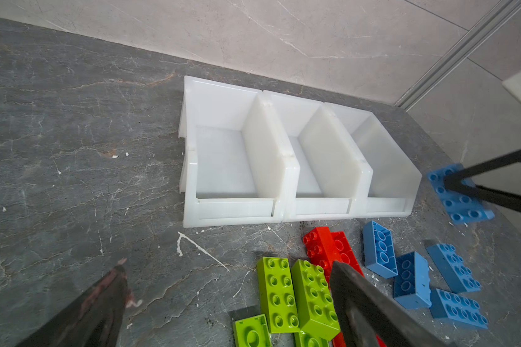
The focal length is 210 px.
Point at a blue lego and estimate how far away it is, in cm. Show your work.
Location: (456, 274)
Edges: (443, 276), (463, 262)
Size in the image = sqrt((463 - 443)**2 + (276 - 262)**2) = 24 px
Real size ~ 3.8 cm
Depth = focal length * real size / size in the image = 210 * 3.8 / 24 = 33.2 cm
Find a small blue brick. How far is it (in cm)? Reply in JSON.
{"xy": [379, 254], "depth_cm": 28.2}
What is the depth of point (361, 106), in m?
0.62
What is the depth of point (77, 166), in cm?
24.7
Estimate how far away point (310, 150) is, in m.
0.37
